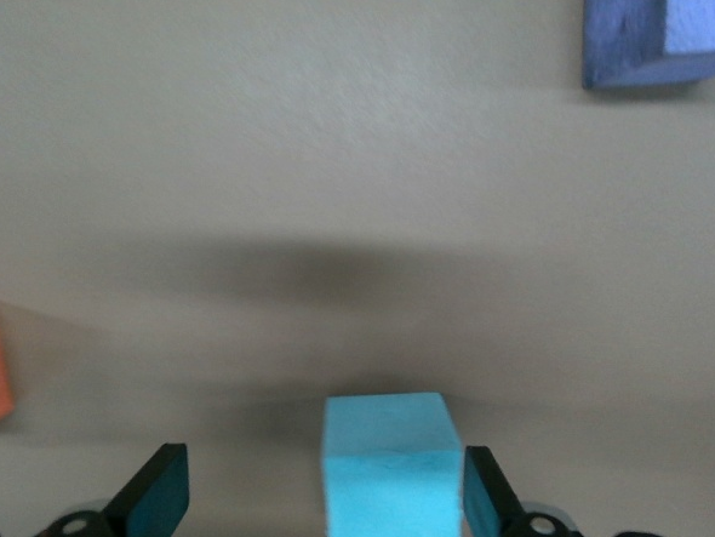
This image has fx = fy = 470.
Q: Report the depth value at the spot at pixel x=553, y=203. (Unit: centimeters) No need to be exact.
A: 24 cm
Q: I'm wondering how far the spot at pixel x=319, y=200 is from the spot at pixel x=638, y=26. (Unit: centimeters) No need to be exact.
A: 15 cm
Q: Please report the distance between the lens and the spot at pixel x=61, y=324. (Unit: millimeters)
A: 246 mm
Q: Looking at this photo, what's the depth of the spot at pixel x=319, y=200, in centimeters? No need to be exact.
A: 24 cm
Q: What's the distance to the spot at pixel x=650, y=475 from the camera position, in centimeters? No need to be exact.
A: 27 cm
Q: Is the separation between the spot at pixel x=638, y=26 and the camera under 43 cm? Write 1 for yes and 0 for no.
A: 1
